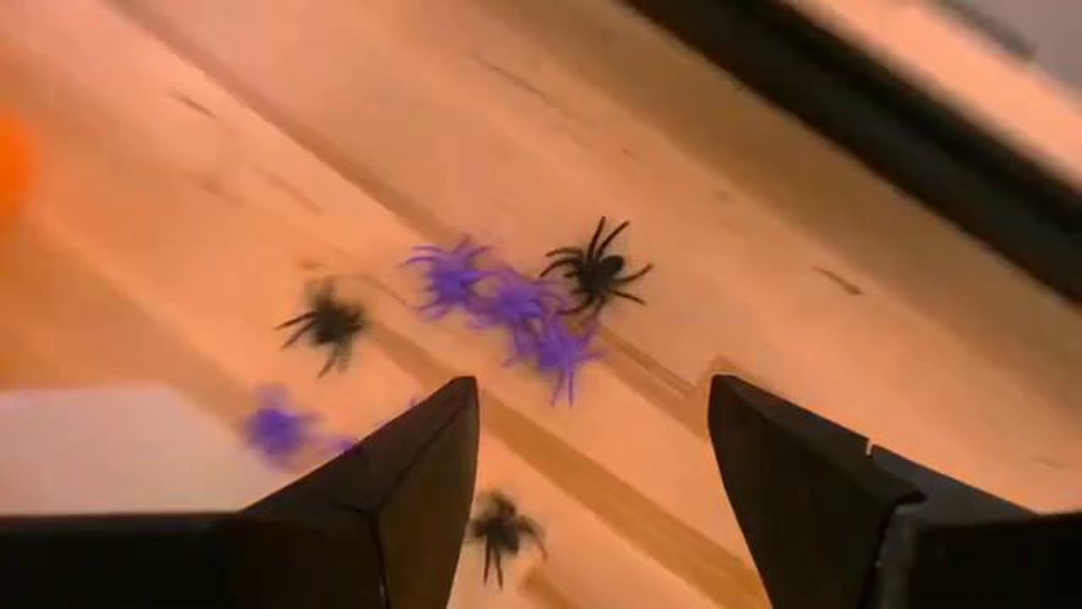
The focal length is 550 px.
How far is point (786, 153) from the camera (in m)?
0.165
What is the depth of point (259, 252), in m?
0.198
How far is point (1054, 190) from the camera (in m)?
0.146
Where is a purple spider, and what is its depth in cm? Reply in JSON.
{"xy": [452, 276], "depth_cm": 18.7}
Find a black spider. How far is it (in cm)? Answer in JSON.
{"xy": [595, 271], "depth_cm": 17.8}
